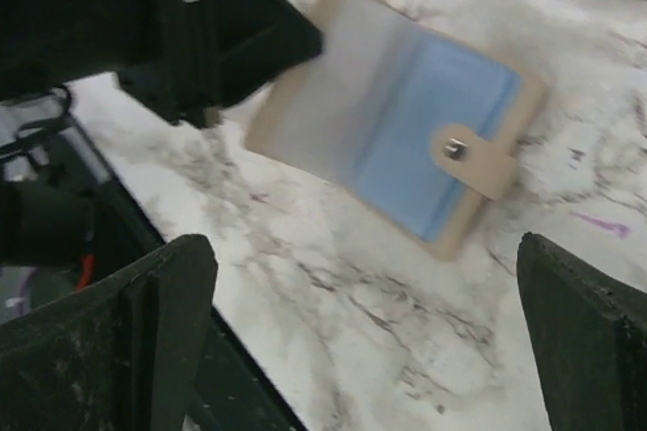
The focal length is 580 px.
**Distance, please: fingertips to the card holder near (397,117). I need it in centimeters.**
17.2 centimeters, roughly.

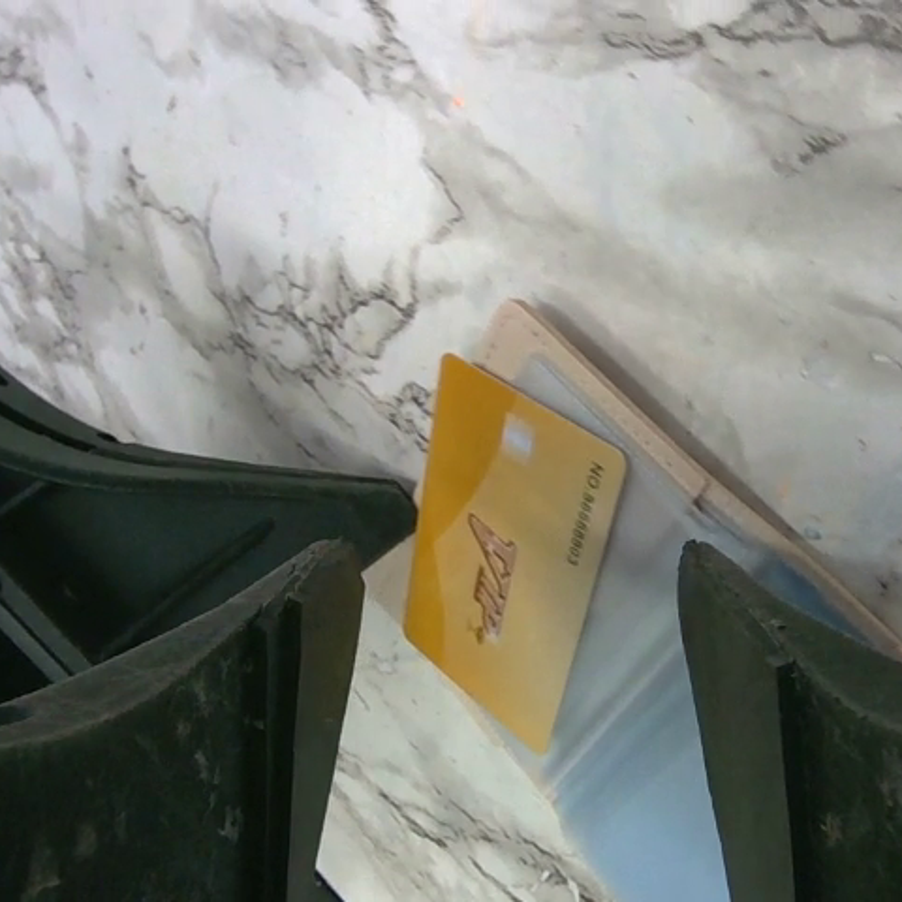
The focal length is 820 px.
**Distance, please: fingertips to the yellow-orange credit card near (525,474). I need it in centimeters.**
3.6 centimeters, roughly.

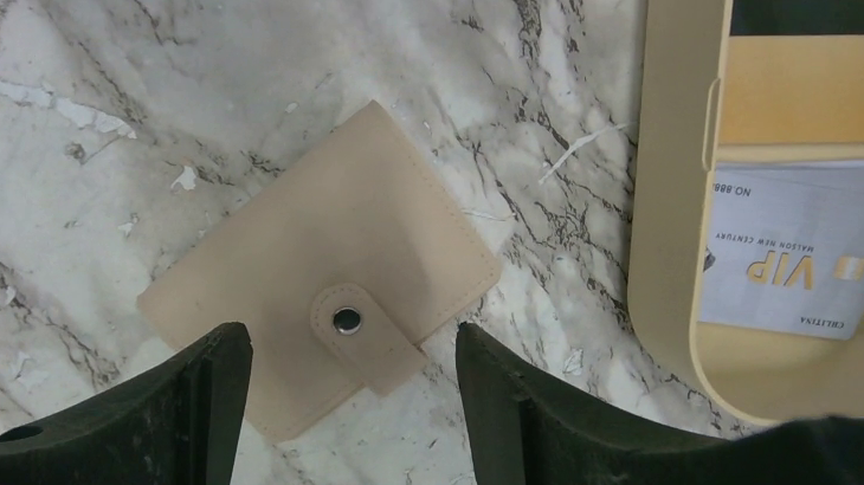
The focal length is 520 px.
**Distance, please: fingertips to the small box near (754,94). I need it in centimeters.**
16.1 centimeters, roughly.

